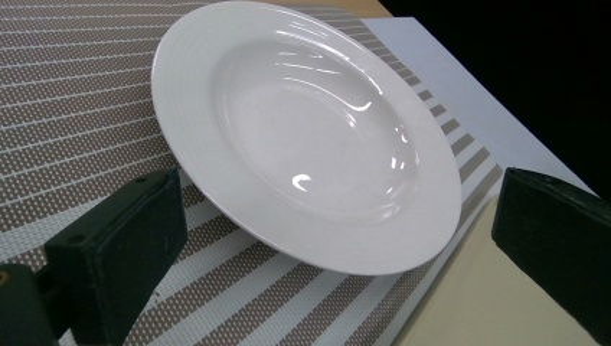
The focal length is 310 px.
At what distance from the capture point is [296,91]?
0.797ft

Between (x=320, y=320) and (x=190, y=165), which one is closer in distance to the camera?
(x=190, y=165)

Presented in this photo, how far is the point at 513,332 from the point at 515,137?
0.284 m

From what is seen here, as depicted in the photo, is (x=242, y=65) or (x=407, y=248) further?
(x=242, y=65)

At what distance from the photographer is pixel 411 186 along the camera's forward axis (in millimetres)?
215

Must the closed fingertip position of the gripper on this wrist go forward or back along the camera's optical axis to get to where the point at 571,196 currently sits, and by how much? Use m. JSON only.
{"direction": "back", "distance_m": 0.039}

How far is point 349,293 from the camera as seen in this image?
17.5cm

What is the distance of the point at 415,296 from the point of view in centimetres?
19.5

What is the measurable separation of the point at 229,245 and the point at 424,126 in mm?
179

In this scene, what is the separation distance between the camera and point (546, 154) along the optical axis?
420mm

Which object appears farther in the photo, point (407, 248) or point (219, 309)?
point (407, 248)

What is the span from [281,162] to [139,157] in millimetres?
82

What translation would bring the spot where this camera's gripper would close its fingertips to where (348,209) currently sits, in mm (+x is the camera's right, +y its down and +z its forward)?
(17, 17, 85)

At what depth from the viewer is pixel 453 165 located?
9.08 inches

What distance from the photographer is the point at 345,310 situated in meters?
0.168

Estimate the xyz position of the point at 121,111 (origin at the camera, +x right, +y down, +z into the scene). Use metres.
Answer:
(-0.103, -0.034, 0.176)

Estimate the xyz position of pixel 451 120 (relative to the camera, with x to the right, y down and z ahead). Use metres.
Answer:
(0.168, -0.059, 0.353)

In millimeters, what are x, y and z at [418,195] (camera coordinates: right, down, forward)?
(77, 15, 208)

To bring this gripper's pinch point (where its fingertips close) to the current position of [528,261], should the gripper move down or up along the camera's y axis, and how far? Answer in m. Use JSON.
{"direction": "down", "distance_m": 0.018}

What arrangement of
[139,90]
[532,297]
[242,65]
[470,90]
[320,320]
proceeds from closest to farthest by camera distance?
1. [320,320]
2. [139,90]
3. [242,65]
4. [532,297]
5. [470,90]

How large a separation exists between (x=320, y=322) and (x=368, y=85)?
0.186 metres

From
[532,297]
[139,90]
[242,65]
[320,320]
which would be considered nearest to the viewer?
[320,320]

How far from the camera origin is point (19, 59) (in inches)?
6.55

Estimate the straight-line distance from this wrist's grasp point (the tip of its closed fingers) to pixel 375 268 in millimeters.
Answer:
59

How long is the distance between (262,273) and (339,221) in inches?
2.04

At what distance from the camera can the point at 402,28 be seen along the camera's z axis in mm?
449

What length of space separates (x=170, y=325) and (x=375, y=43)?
36.1cm
